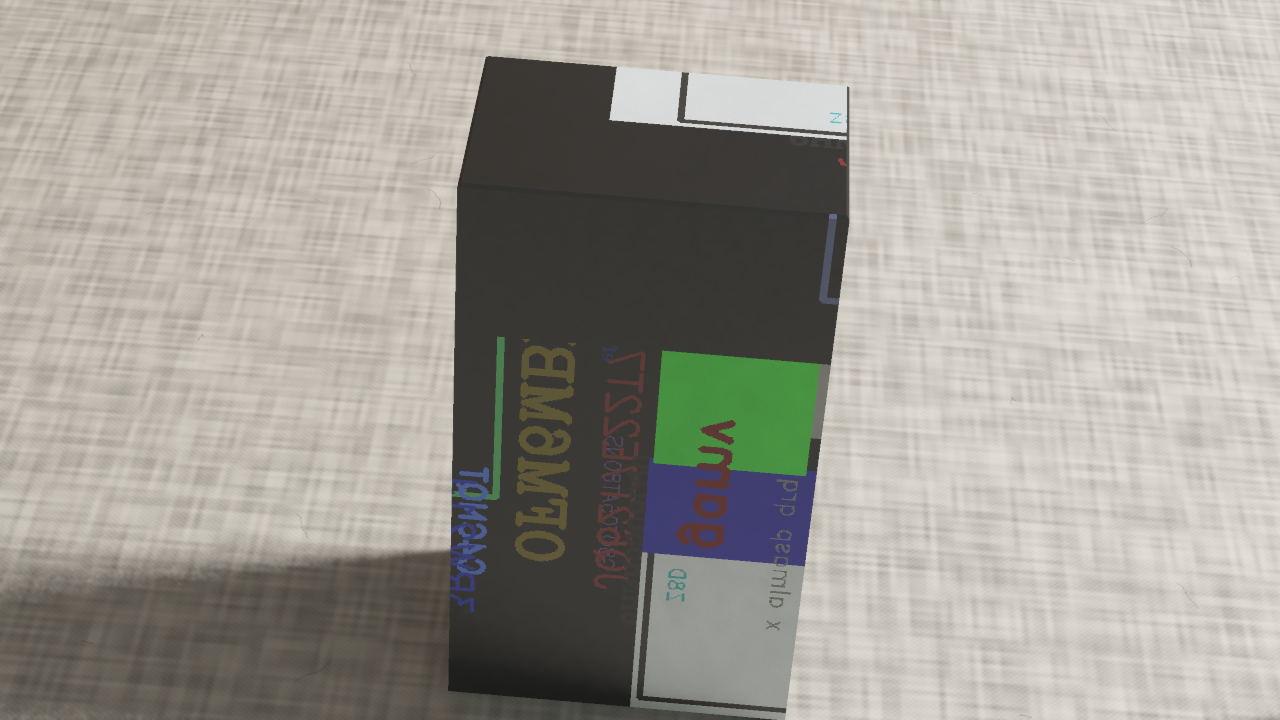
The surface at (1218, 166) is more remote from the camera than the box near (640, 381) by 30 cm.
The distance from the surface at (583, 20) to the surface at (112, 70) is 18 cm.
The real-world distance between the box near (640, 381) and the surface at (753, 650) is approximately 9 cm.
